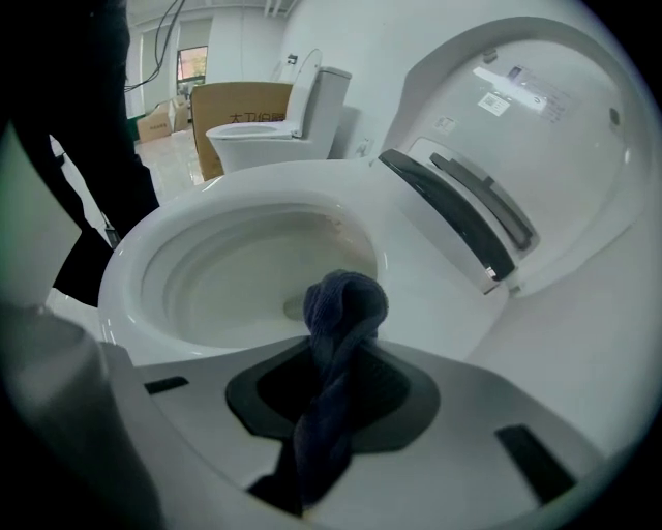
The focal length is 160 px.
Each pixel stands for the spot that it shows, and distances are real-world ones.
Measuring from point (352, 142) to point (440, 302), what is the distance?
0.807 metres

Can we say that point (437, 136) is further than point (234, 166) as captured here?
No

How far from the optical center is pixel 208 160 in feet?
2.377

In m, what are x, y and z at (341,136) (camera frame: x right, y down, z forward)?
(0.041, -0.671, 0.708)

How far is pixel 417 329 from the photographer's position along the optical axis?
0.510 ft

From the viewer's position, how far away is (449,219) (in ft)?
0.598

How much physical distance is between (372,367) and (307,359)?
0.129ft

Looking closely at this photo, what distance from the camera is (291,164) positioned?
260mm

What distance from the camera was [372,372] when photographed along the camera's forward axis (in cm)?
7.6

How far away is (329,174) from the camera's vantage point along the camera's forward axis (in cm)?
26.8

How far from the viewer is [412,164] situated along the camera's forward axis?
233 millimetres

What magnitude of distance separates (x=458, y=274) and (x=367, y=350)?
0.554 feet

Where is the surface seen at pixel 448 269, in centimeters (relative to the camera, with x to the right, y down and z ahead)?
(14.9, 1.2, 17.7)

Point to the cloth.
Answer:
[345,301]

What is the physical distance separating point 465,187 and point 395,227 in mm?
210

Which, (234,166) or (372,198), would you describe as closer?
(372,198)

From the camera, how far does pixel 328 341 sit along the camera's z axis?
91 mm

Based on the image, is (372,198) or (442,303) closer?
(442,303)
